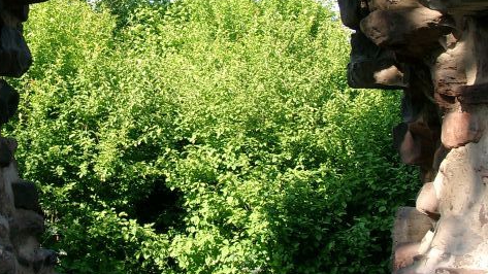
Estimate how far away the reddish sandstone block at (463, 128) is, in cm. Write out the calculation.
Edges: (460, 106), (460, 147)
Actual size: about 14.6 cm
Size in pixels = 147 - 106 = 41 px
Focal length: about 810 px
Depth = focal length * actual size / size in pixels = 810 * 14.6 / 41 = 288.4 cm
